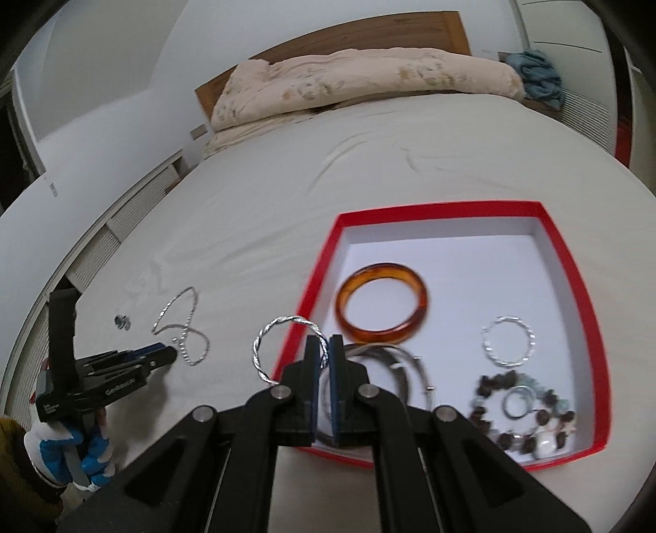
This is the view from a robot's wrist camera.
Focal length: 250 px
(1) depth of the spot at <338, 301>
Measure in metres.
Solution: 0.200
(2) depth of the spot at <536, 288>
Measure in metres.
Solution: 0.146
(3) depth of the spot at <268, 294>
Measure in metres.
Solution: 0.252
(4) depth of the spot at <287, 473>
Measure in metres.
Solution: 0.126
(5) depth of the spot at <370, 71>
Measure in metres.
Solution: 0.817
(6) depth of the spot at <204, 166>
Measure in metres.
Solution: 1.064
